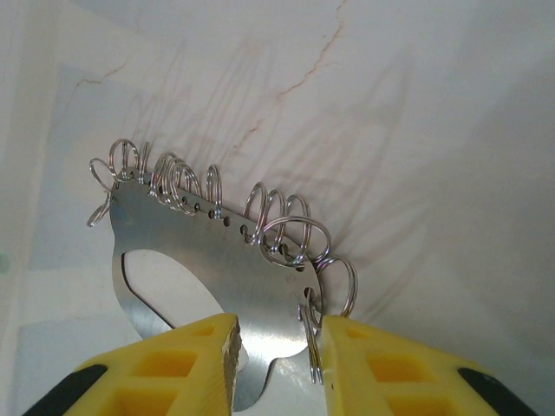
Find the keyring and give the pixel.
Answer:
(301,259)

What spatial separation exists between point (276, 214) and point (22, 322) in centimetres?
30.7

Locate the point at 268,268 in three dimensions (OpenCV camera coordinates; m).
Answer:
(-0.003, 0.022, 0.125)

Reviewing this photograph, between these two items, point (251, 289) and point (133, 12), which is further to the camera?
point (133, 12)

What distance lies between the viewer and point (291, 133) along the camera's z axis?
0.404 feet

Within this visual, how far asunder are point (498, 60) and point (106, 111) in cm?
21.4

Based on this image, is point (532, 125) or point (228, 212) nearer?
point (532, 125)

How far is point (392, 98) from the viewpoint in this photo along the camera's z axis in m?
0.100

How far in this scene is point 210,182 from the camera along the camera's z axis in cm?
14.9

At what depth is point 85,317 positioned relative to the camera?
22.2 cm

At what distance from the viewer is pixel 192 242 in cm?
15.3

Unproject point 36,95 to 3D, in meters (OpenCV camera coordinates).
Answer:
(-0.220, -0.103, 0.311)

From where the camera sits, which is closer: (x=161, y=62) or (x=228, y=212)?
(x=228, y=212)

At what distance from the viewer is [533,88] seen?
0.079 m

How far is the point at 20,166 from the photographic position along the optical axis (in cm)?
33.1

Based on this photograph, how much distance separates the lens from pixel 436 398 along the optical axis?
57 mm

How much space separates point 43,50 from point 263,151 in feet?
0.965

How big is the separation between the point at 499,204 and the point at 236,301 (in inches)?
3.75
